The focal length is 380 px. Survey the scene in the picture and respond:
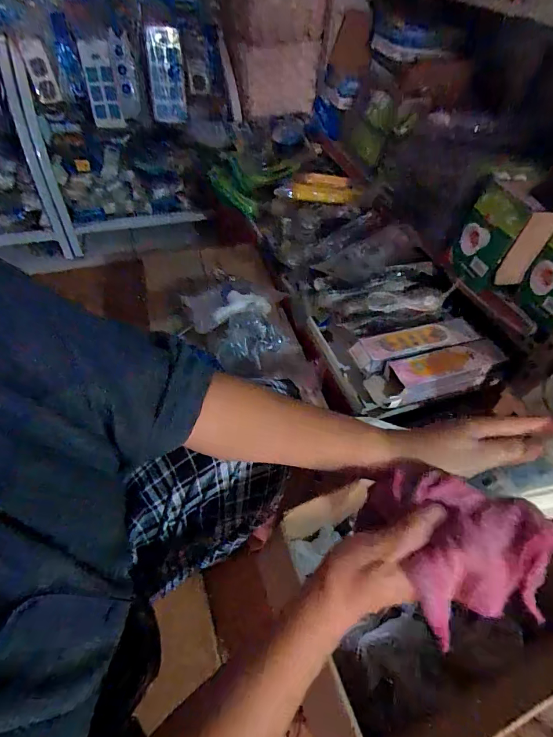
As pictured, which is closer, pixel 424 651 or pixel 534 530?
pixel 534 530

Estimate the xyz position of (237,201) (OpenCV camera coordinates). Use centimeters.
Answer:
(-10.3, -44.7, 102.3)

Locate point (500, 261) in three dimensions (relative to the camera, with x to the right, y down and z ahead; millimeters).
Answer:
(378, -181, 643)

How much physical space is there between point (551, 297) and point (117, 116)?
1.177 metres

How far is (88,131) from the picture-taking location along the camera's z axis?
1.130m

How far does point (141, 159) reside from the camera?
1167 millimetres

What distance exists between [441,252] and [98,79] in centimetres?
103.5

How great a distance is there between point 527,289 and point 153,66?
3.748 ft

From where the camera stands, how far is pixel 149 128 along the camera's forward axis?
1.105 meters

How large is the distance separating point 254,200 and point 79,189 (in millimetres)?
632

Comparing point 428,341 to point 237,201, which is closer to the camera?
point 428,341

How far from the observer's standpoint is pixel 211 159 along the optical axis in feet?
3.382

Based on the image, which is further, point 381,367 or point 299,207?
point 299,207

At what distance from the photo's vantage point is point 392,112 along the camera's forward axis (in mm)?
893

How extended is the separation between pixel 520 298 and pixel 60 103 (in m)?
1.301

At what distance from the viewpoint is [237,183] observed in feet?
3.287

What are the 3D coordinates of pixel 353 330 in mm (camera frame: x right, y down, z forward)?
(144, -71, 711)

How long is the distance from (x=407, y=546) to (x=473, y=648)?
0.428 meters

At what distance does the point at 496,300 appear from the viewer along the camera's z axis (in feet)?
2.193

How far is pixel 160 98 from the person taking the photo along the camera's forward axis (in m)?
1.123

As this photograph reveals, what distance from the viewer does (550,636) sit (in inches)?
20.21

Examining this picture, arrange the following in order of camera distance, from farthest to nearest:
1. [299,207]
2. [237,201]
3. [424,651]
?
[237,201] > [299,207] > [424,651]

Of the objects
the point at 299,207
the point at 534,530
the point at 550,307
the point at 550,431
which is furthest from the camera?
the point at 299,207
